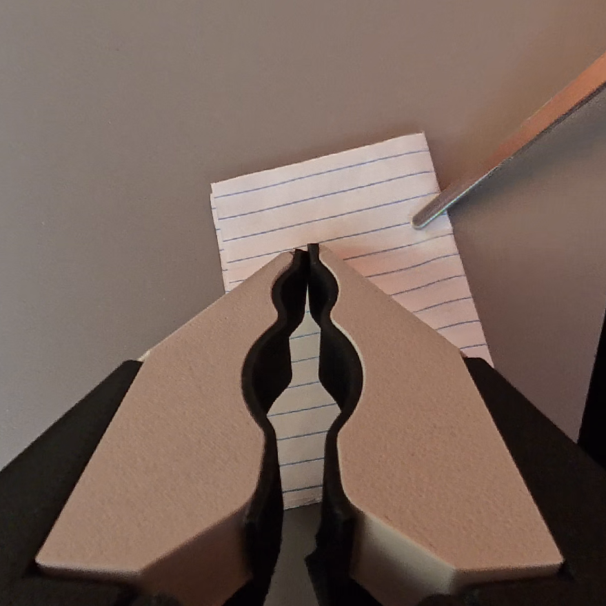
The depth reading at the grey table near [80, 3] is 19.5 cm.
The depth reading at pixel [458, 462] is 7.7 cm.
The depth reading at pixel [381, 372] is 9.3 cm.
